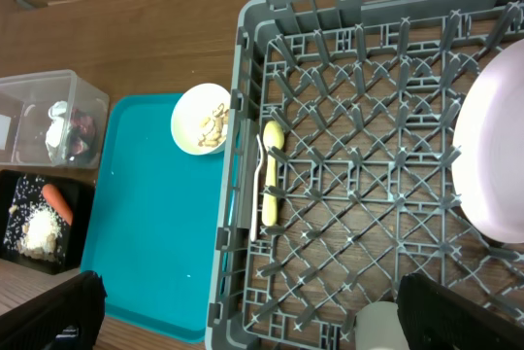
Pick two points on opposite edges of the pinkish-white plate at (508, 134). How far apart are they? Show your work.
True size ~ 18.4 cm
Edges: (507, 48), (507, 242)
Apparent size = 242 - 48 = 194 px
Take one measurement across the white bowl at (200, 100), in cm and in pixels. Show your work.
True size ~ 12.0 cm
Edges: (195, 155), (203, 83)
Apparent size = sqrt((203 - 195)**2 + (155 - 83)**2) = 72 px
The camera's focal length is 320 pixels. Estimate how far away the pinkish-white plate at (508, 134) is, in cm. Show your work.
Distance from the camera = focal length * true size / apparent size = 320 * 18.4 / 194 = 30.4 cm
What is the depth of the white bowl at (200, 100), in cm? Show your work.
Distance from the camera = focal length * true size / apparent size = 320 * 12.0 / 72 = 53.3 cm
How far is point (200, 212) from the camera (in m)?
0.531
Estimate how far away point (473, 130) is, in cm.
34.2
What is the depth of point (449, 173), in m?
0.392
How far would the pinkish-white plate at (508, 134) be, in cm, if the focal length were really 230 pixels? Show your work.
Distance from the camera = focal length * true size / apparent size = 230 * 18.4 / 194 = 21.8 cm
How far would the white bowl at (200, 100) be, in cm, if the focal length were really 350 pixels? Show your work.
Distance from the camera = focal length * true size / apparent size = 350 * 12.0 / 72 = 58.3 cm
